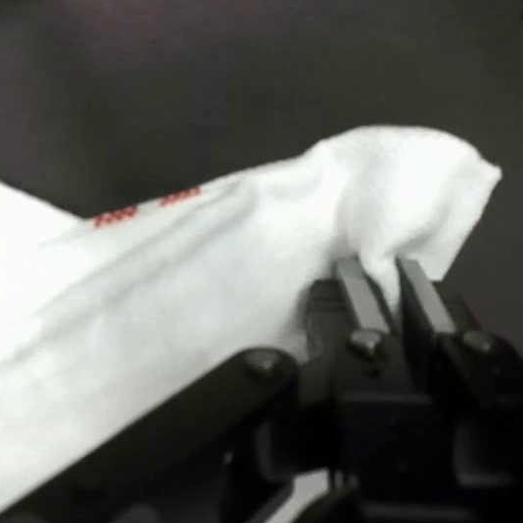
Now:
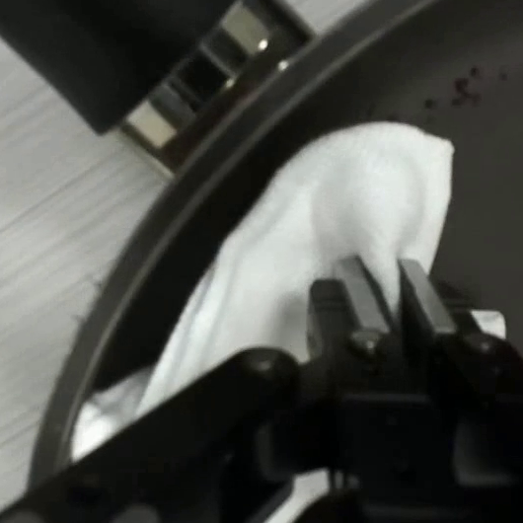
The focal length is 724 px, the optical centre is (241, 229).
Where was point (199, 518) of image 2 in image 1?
on the gripper
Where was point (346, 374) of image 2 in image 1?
on the gripper
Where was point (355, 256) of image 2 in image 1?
moved
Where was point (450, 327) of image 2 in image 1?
on the gripper
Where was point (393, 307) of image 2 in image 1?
on the gripper
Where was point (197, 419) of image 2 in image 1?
on the gripper
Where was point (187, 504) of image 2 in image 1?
on the gripper
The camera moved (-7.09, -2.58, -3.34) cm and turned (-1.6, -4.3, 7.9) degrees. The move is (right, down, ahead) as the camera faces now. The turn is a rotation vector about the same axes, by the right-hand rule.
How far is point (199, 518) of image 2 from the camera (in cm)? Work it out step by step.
Same point in image 1: it moves with the camera, so can't triangulate
Depth ≈ 10.4 cm
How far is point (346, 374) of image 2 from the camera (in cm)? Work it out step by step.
Same point in image 1: it moves with the camera, so can't triangulate
Depth ≈ 11.9 cm
